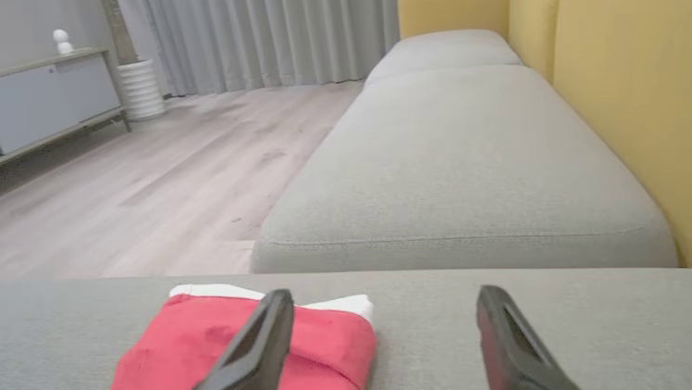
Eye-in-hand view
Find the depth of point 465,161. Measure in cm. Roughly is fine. 68
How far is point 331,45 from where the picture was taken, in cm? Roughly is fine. 363
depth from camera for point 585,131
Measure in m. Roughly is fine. 0.80
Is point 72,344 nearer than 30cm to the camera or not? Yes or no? No.
